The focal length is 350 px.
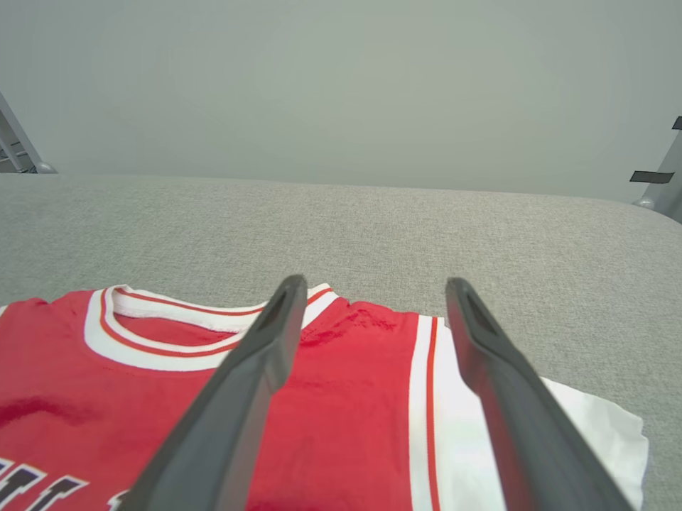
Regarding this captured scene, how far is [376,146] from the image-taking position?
58.4cm

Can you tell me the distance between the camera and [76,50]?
22.62 inches

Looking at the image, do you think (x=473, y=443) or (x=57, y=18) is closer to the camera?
(x=473, y=443)

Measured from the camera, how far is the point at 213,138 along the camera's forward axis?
63.4 centimetres

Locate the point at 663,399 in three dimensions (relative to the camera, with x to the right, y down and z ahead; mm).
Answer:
(189, 85, 187)

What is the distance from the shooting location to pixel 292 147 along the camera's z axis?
616 millimetres

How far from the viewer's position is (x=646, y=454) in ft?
0.54

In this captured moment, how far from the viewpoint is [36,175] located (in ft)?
1.49

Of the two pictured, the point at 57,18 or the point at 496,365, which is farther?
the point at 57,18

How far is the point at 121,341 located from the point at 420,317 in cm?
18.4

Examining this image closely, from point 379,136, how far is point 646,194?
1.536ft

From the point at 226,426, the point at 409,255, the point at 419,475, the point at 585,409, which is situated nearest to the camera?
the point at 226,426

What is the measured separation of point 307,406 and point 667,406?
8.11 inches

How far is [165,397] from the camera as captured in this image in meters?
0.18

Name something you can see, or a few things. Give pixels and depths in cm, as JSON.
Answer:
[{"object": "plain grey wall", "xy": [365, 85], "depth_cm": 52.3}]

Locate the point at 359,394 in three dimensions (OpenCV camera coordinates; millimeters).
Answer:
(10, 74, 183)

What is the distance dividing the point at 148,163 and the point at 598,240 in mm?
746

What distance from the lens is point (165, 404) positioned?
0.590 ft
